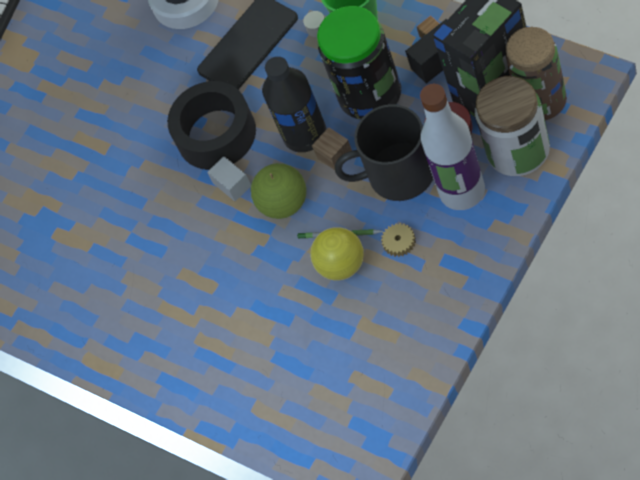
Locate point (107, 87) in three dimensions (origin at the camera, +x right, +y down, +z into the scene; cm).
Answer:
(-29.5, -21.2, 277.2)

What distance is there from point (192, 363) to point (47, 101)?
0.480 meters

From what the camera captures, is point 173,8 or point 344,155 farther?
point 173,8

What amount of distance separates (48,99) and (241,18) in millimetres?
292

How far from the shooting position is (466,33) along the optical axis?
249.0 cm

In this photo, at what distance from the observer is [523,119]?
2461mm

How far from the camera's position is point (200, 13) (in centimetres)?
277.0

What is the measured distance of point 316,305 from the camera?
253.8 cm

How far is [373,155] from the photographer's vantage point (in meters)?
2.611

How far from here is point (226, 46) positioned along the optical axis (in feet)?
9.028

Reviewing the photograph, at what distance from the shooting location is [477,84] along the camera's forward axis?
8.278ft

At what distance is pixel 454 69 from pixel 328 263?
0.973ft

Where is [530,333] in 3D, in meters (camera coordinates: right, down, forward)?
(0.355, 0.158, 3.367)

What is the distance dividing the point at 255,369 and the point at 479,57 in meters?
0.481

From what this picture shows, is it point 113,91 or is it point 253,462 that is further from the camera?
point 113,91

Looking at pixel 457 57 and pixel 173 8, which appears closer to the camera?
pixel 457 57

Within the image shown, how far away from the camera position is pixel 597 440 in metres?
3.250

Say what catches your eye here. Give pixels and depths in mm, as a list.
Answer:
- jar (512, 126): 2461 mm
- cylinder (313, 22): 2724 mm
